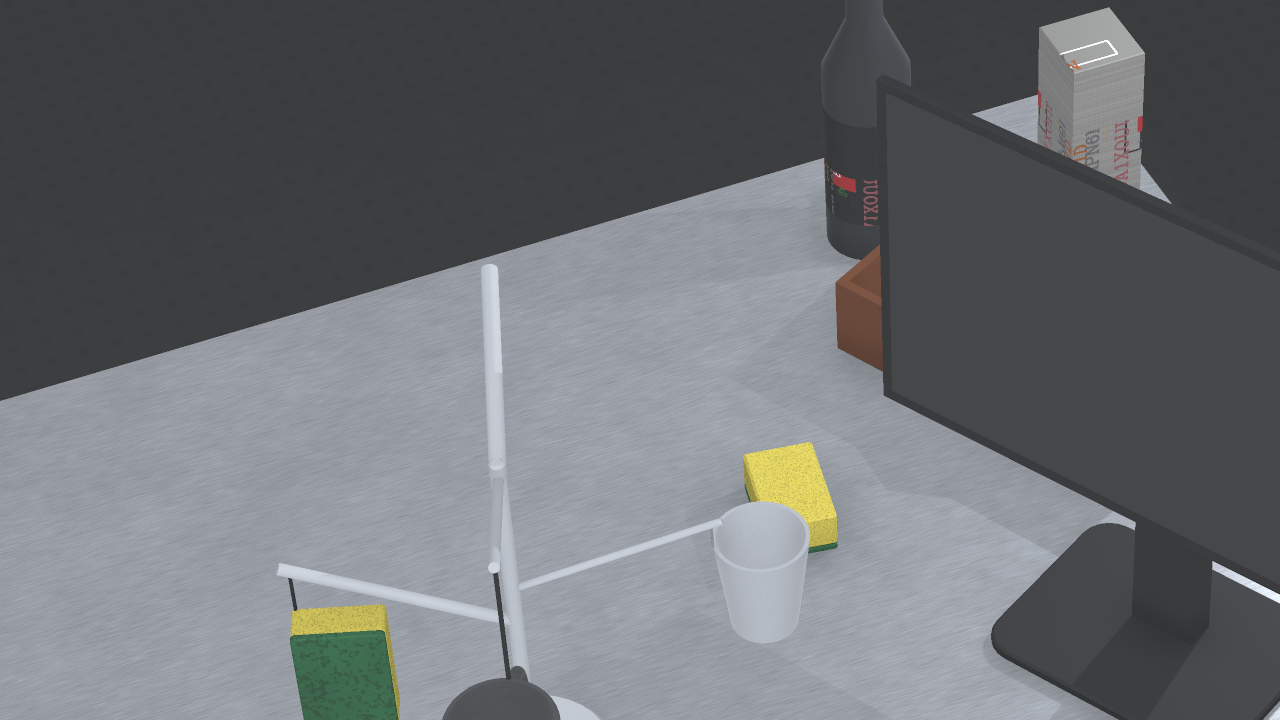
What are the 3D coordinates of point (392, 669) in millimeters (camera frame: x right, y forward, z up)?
(-183, 2811, -228)

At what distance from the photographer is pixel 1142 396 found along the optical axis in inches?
110.39

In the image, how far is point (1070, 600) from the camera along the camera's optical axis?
2.997m

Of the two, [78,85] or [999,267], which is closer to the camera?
[999,267]

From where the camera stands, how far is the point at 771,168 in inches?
183.63

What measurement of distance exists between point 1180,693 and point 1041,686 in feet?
0.352

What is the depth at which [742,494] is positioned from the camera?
3120 mm

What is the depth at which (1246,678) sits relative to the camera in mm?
2926

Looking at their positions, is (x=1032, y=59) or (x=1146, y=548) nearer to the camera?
(x=1146, y=548)

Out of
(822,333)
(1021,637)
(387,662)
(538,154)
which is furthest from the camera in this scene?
(538,154)

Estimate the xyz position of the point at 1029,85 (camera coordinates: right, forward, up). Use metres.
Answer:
(0.486, 4.751, 0.342)

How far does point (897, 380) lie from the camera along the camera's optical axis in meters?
2.990

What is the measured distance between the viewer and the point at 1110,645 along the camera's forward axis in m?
2.960

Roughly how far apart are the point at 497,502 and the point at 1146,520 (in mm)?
537

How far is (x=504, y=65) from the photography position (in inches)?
190.72

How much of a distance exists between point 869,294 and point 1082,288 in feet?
1.377

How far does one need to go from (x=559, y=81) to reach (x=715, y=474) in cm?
174.1

